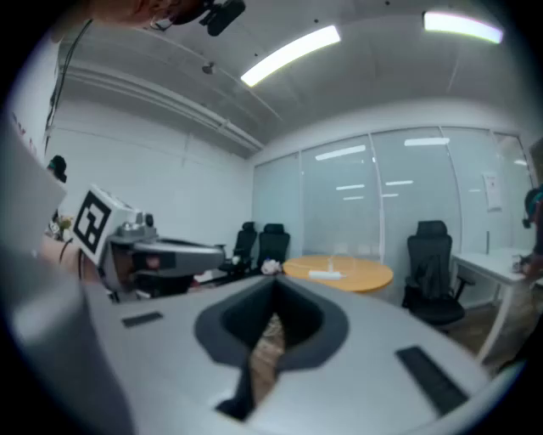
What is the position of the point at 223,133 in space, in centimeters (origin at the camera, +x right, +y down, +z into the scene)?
(-88.6, -140.2, 191.9)

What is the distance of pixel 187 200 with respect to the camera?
1.75 meters

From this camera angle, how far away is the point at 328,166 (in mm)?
1675

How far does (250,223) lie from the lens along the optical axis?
234.0cm

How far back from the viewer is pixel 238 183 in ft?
8.27

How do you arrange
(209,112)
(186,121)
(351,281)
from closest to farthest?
(351,281) → (209,112) → (186,121)

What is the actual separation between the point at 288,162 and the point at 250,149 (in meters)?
1.18

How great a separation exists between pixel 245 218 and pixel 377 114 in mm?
2845

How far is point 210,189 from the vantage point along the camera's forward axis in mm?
2061

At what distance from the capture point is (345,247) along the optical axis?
1.47 meters

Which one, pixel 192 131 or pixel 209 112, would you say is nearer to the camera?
pixel 209 112

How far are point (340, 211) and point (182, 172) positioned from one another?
7.805 ft

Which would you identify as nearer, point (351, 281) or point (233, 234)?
point (351, 281)

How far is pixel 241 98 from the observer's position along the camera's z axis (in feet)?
6.47

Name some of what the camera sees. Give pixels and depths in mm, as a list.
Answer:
- power strip (327, 274): 809 mm

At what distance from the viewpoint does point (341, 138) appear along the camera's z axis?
1546mm

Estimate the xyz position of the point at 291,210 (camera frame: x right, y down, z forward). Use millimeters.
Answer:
(268, -67, 2007)

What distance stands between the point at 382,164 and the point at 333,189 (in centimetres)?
71.6
